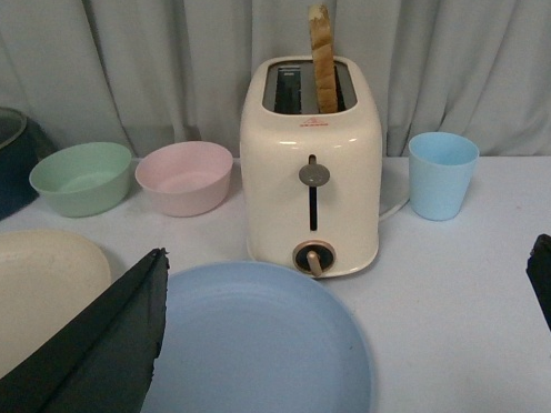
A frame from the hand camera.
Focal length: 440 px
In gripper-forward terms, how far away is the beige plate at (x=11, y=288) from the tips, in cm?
Around 22.8 centimetres forward.
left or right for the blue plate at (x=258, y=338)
The answer is left.
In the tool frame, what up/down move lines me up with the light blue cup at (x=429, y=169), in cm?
The up/down offset of the light blue cup at (x=429, y=169) from the tool axis, in the gripper frame, is 18.4 centimetres down.
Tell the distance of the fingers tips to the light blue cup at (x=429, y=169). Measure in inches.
About 15.7 inches from the light blue cup at (x=429, y=169).
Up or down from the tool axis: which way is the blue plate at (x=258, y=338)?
For pointing at the blue plate at (x=258, y=338), the required vertical shift in the end effector's frame is down.
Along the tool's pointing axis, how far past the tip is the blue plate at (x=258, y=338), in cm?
Approximately 17.0 centimetres.
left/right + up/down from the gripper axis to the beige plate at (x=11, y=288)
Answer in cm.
The alignment correction needed for the beige plate at (x=11, y=288) in the tool frame is 28.6 centimetres left and 26.1 centimetres down.
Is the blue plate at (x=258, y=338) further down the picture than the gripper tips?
Yes.
